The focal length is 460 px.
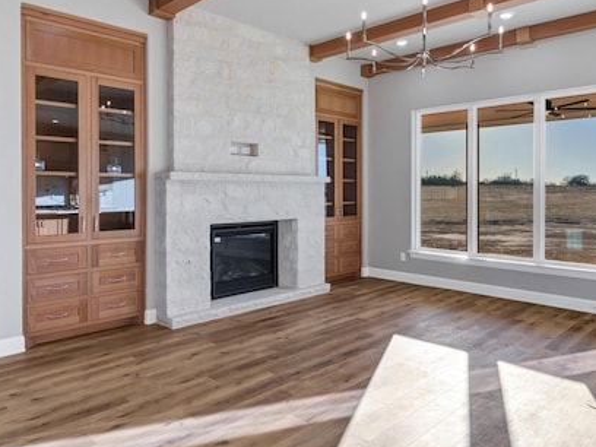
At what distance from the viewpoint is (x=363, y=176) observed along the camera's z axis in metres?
7.00

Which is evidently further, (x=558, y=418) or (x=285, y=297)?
(x=285, y=297)

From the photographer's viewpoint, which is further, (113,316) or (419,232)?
(419,232)

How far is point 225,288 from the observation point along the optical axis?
5485 millimetres

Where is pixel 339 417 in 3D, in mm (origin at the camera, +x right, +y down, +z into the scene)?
(258, 1148, 2745)

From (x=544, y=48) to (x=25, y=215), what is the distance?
18.0ft

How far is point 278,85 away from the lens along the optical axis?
18.5ft

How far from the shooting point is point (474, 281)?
5.74 m

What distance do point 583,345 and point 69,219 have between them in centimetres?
468

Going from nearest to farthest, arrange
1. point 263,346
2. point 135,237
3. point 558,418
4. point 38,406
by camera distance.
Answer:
point 558,418, point 38,406, point 263,346, point 135,237

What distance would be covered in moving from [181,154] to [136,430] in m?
2.85

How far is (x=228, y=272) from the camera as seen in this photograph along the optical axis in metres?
5.54

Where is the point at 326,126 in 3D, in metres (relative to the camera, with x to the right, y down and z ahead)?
(0.43, -1.41, 6.57)

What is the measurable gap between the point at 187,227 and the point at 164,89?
1.42 meters

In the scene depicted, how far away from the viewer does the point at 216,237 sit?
533cm

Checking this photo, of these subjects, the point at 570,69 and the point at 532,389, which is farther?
the point at 570,69

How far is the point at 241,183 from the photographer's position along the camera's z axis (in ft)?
17.3

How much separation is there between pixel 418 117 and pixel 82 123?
422cm

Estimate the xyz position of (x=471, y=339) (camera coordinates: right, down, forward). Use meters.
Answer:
(1.57, 1.05, 4.01)

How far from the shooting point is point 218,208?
16.8 feet

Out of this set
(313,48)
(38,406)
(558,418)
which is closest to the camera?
(558,418)

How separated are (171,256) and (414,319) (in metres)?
2.54

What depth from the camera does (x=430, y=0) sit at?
430 cm
